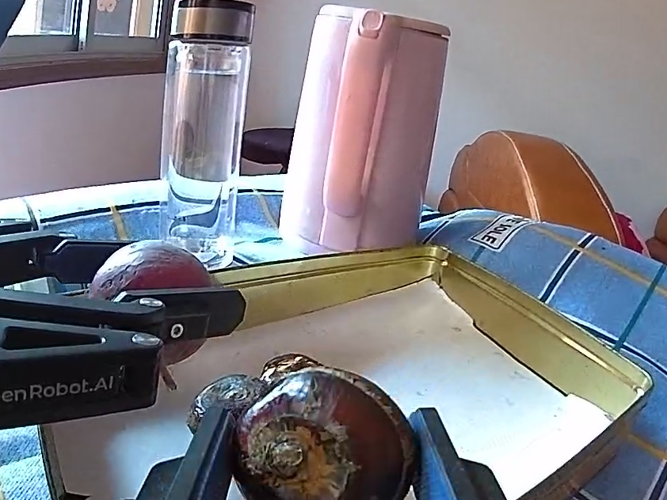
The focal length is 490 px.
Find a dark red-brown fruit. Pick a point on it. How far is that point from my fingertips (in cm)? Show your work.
Where the fingertips would meet: pixel (320, 428), depth ≈ 12.9 cm
Dark red-brown fruit: pixel (324, 463), depth ≈ 9.8 cm
Ahead = object depth - fingertip depth = 9.8 - 12.9 = -3.1 cm
Right of the fingertips ≈ 0.0 cm
Down from the fingertips ≈ -0.1 cm
Straight-line distance = √(ahead² + right² + down²) = √((-3.1)² + 0.0² + (-0.1)²) = 3.1 cm
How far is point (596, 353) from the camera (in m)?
0.26
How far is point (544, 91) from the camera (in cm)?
209.4
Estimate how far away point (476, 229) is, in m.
0.46
